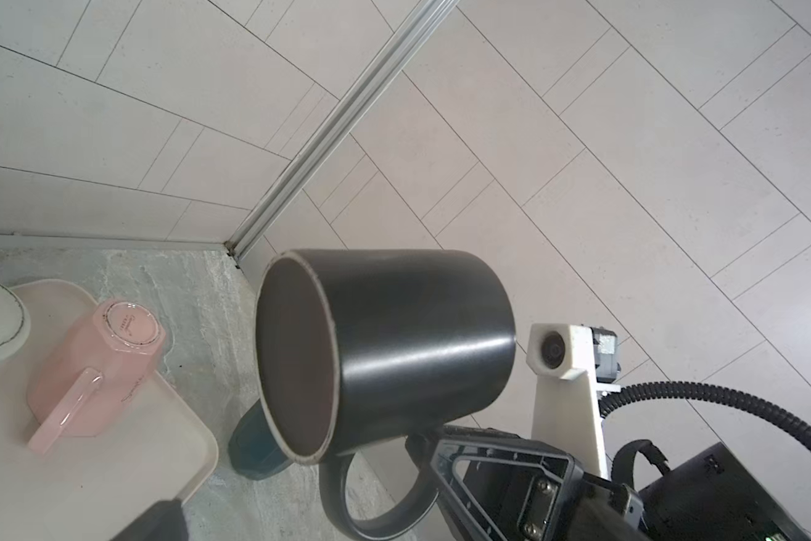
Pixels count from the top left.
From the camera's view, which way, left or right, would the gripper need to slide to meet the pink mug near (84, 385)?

Left.

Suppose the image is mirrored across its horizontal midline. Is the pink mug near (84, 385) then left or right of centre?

Left.

